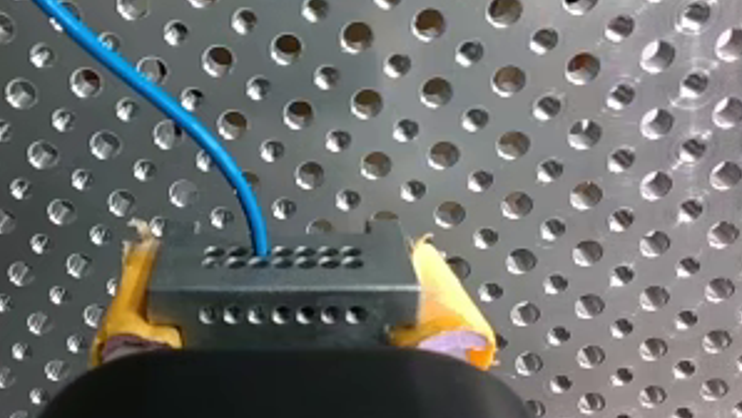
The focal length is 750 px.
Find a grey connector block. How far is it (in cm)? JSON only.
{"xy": [314, 297], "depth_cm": 10.9}
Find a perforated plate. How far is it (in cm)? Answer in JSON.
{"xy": [469, 31], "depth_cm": 20.8}
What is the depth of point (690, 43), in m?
0.207
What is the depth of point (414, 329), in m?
0.111
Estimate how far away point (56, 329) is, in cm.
25.8
